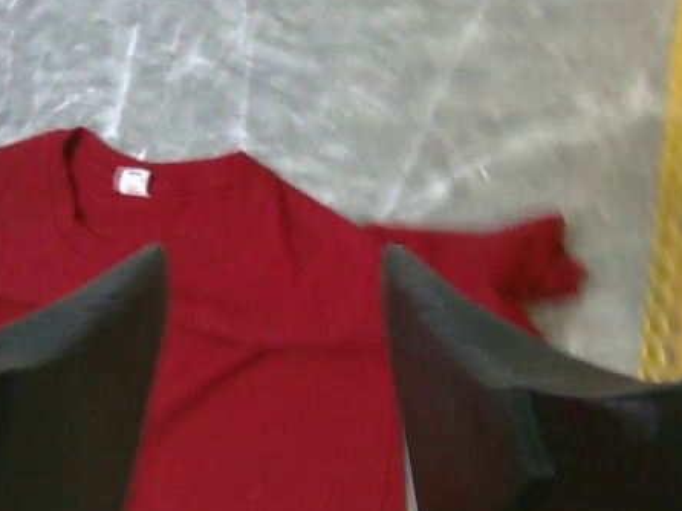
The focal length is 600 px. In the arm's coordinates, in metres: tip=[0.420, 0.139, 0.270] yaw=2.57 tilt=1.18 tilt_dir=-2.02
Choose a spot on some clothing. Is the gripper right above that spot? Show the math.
Clothing: at (271, 445)
Going straight down, the gripper lands at: (405, 324)
Error right in the picture ≈ -0.089 m
Error up in the picture ≈ -0.075 m
Picture right, in the arm's axes = (cos(yaw), sin(yaw)) = (cos(2.57), sin(2.57)) = (-0.841, 0.541)
Picture up, in the arm's axes = (-sin(yaw), cos(yaw)) = (-0.541, -0.841)
Move = error right × picture right + error up × picture up = -0.089 × (-0.841, 0.541) + (-0.075) × (-0.541, -0.841) = (0.115, 0.015) m
Target = tip + move = (0.420, 0.139) + (0.115, 0.015) = (0.535, 0.154) m
Distance to move = √(0.115² + 0.015²) = 0.116 m
Lined up (within 0.02 m)? 0.116 ≥ 0.02, so no
